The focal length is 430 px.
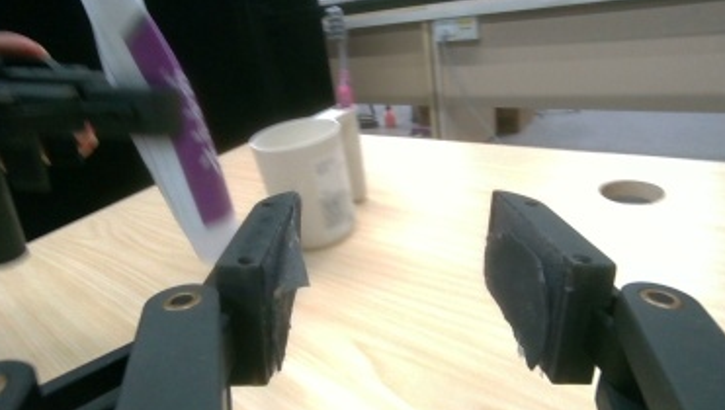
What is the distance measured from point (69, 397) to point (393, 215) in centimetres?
35.0

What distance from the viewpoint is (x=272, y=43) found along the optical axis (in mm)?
1303

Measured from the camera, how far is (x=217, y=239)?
0.23 metres

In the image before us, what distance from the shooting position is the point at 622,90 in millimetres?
1403

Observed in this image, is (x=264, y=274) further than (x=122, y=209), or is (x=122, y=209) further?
(x=122, y=209)

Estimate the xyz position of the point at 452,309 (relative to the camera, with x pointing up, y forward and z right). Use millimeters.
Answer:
(-68, 279, 58)

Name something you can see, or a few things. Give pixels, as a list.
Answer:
- tube (182, 75)

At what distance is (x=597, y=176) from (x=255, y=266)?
0.41 m

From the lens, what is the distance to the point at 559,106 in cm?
155.0

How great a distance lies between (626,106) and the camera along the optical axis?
1420mm

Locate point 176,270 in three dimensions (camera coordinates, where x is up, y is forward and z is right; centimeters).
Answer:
(-5.8, 37.8, -16.6)

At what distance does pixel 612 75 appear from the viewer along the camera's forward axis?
139.3 centimetres

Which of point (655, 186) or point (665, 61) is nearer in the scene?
point (655, 186)

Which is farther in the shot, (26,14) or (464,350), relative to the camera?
(26,14)

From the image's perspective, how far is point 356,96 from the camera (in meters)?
2.02

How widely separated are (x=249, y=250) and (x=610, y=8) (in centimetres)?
157.8

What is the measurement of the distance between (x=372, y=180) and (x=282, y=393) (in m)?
0.28

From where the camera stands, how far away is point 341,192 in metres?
0.36
